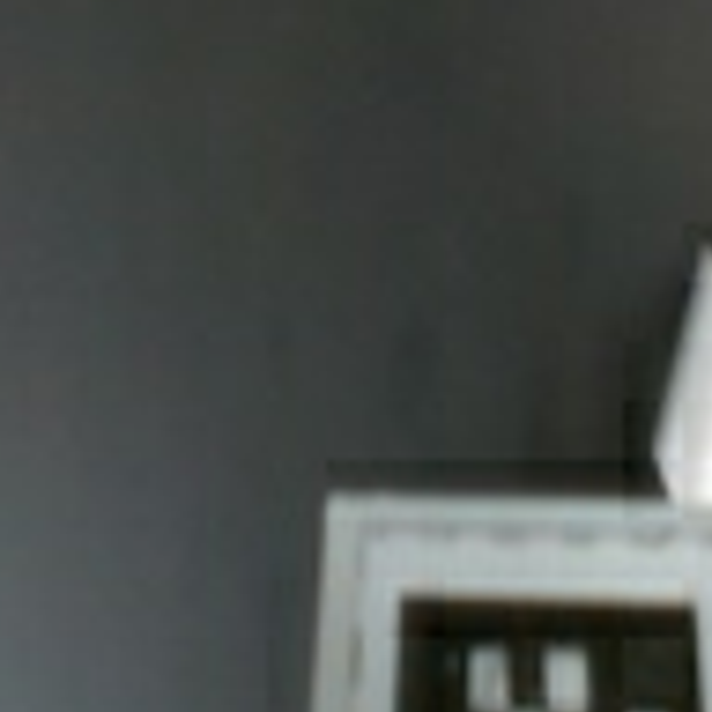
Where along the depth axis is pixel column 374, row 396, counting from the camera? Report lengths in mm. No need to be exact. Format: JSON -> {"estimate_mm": 265}
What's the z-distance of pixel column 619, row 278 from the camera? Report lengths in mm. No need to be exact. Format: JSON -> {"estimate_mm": 262}
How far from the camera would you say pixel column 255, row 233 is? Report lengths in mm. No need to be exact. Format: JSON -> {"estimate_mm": 262}
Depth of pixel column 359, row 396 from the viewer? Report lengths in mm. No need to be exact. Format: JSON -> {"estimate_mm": 265}
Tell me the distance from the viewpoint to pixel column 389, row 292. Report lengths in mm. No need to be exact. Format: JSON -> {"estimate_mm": 263}
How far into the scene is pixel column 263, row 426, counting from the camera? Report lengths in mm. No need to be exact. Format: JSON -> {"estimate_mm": 266}
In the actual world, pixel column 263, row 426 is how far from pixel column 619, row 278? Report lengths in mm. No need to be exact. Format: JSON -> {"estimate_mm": 83}
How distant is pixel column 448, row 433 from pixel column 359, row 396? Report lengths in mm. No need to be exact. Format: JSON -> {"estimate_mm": 21}
